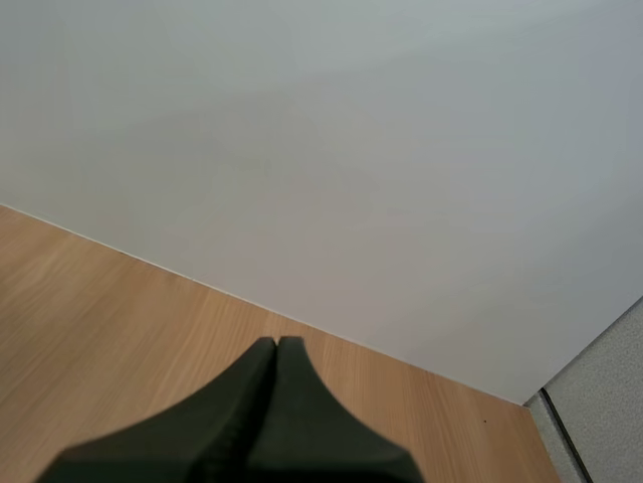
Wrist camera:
[INFO] the point at (542, 125) observed depth (m): 0.370
[INFO] measured depth of the point at (322, 101) (m): 0.377
[INFO] camera depth of the point at (355, 76) (m): 0.363
